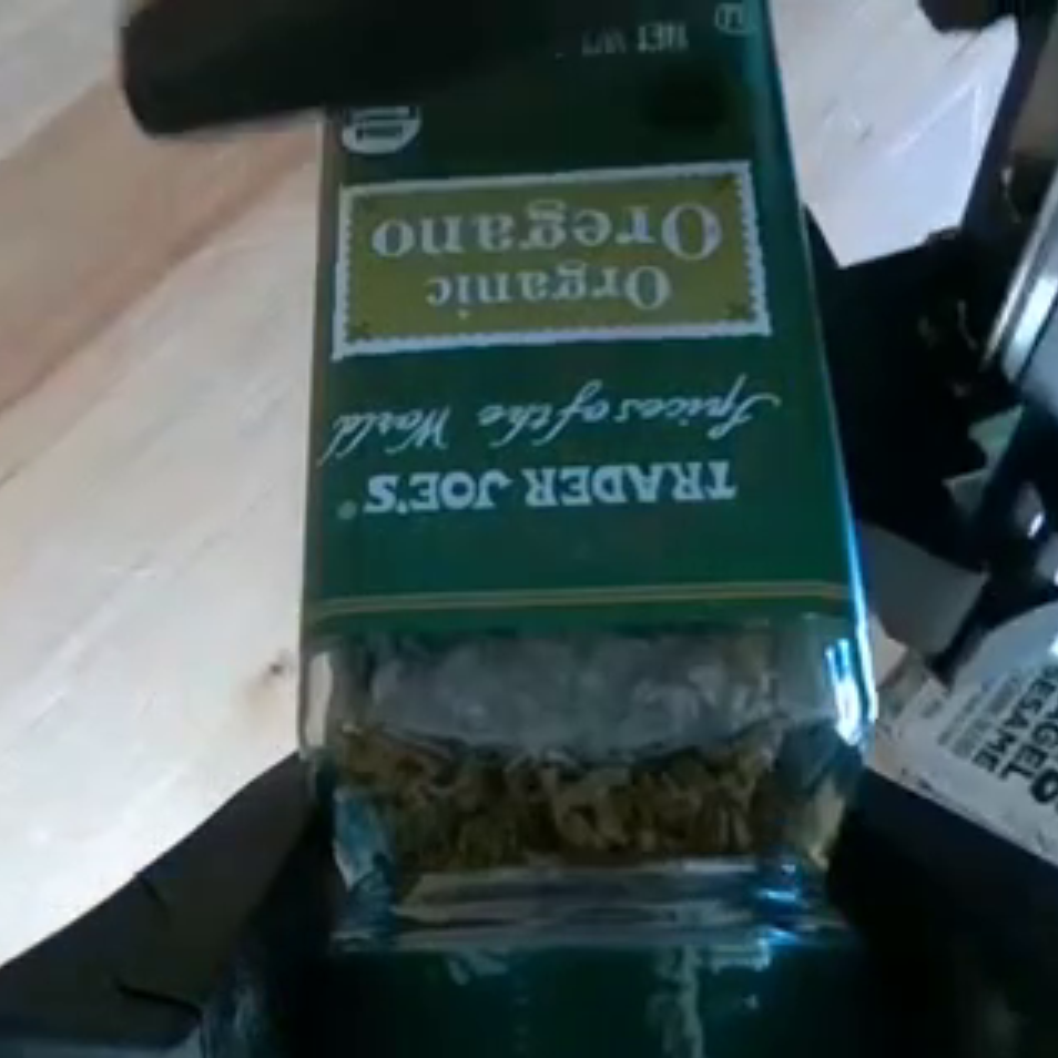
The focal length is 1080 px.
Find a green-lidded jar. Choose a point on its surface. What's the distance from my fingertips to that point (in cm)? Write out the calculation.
Where the fingertips would meet: pixel (570, 789), depth ≈ 10.9 cm
Green-lidded jar: pixel (587, 683), depth ≈ 7.9 cm
Forward = object depth - fingertip depth = 7.9 - 10.9 = -3.0 cm
Right of the fingertips ≈ -0.2 cm
Down from the fingertips ≈ -1.3 cm
Straight-line distance = sqrt(forward^2 + right^2 + down^2) = sqrt((-3.0)^2 + (-0.2)^2 + (-1.3)^2) = 3.3 cm
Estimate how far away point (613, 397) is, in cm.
8.4
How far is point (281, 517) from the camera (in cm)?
21.9
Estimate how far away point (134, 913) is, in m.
0.069
